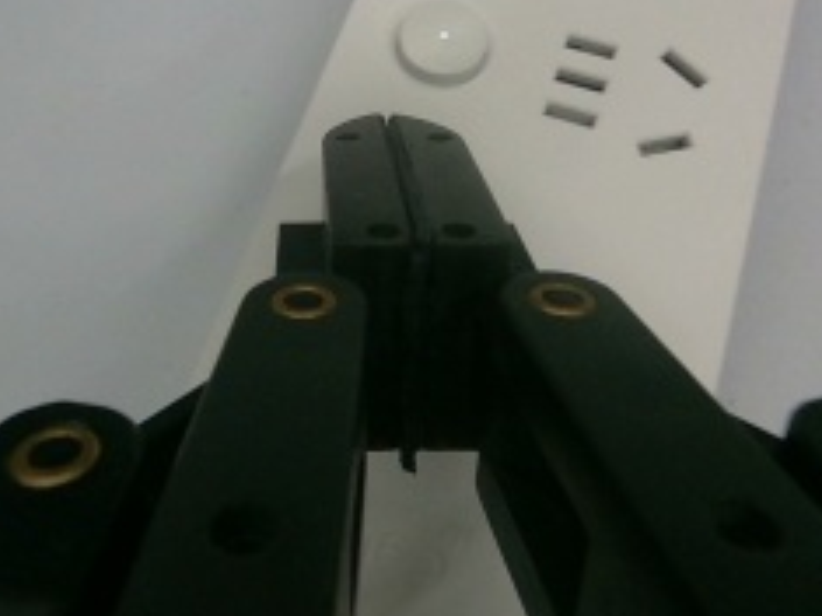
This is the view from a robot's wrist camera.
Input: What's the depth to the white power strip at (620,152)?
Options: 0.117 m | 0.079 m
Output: 0.117 m
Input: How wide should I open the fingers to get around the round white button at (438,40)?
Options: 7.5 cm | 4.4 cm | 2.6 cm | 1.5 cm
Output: 1.5 cm
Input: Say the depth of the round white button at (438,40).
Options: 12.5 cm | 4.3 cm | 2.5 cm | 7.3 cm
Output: 12.5 cm
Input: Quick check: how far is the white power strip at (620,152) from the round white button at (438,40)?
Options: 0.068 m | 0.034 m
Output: 0.034 m
